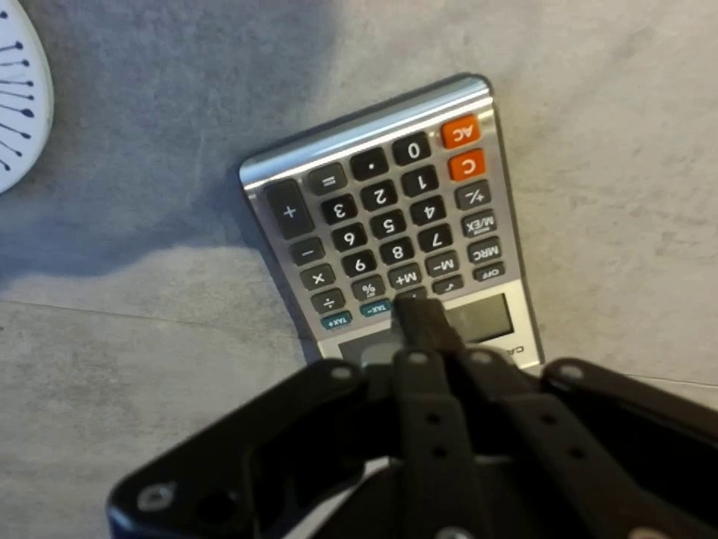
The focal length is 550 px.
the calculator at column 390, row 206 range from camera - 22.4 centimetres
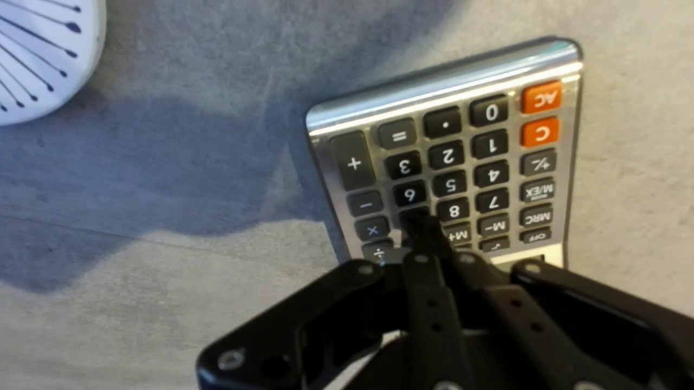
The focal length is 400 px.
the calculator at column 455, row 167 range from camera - 15.9 centimetres
